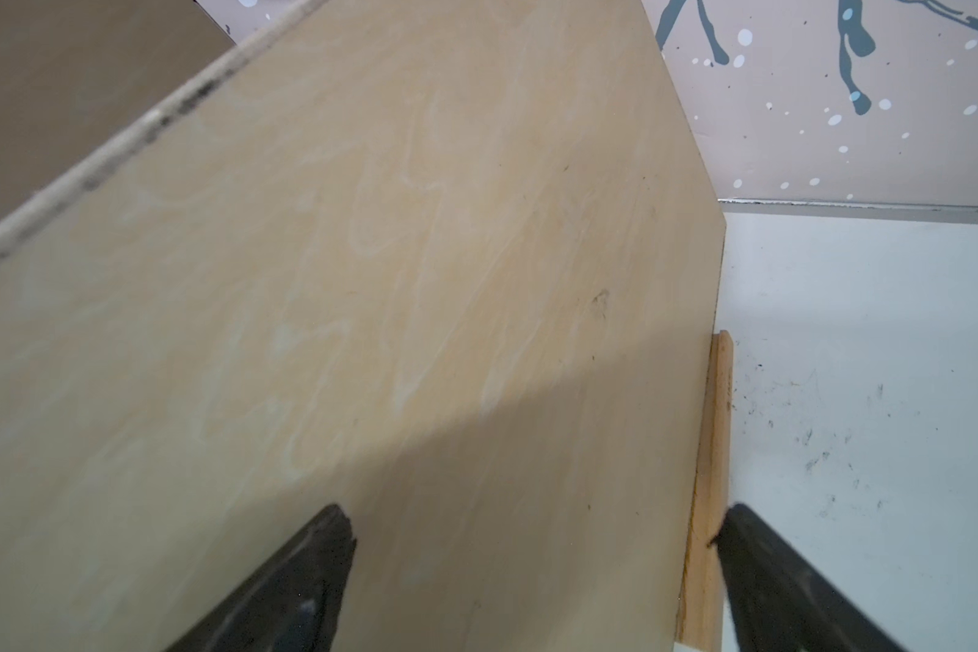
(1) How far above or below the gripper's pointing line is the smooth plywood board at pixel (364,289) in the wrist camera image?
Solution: Up: 4.0 cm
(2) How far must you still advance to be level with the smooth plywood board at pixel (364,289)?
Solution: About 3.3 cm
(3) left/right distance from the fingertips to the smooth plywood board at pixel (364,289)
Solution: Left: 4.5 cm
